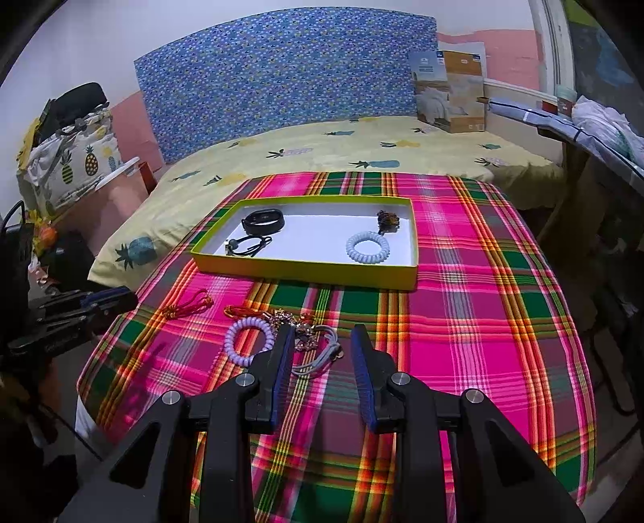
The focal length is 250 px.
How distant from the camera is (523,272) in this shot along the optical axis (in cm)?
23.5

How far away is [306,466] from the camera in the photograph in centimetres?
13.3

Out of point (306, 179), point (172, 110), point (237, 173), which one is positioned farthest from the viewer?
point (172, 110)

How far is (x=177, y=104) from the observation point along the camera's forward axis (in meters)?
1.070

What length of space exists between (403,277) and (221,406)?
0.683 ft

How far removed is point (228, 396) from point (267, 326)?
162mm

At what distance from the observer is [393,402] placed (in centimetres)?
7.0

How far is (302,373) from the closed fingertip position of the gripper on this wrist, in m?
0.079

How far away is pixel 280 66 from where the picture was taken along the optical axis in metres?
1.067

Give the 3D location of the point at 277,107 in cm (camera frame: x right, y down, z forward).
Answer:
(-25.6, -97.9, 124.1)

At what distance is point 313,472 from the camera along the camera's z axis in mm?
129

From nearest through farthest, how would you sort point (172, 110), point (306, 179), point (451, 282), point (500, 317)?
point (500, 317)
point (451, 282)
point (306, 179)
point (172, 110)

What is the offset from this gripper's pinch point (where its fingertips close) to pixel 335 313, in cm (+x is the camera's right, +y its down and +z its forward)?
(1.3, 0.6, 11.1)

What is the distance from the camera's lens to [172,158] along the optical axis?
1.281 metres

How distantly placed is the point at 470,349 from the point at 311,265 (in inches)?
6.92

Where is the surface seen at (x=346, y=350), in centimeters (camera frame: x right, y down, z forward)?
(2.3, 7.0, 20.8)

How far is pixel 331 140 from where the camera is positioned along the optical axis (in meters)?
1.057

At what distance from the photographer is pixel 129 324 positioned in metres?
0.252

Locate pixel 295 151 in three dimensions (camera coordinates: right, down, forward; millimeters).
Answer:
(-106, -505, 966)

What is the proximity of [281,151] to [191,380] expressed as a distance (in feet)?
3.372

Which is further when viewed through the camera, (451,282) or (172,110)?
(172,110)

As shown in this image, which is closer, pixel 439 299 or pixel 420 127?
pixel 439 299

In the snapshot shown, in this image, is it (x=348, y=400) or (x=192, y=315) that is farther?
(x=192, y=315)

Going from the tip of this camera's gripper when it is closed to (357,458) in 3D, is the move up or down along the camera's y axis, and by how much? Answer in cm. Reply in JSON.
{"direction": "down", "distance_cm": 9.4}

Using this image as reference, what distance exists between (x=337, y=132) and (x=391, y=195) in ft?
3.246

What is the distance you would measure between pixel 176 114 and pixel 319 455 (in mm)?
1703

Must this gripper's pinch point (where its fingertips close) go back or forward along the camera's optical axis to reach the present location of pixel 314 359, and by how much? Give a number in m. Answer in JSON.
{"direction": "forward", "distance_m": 0.074}
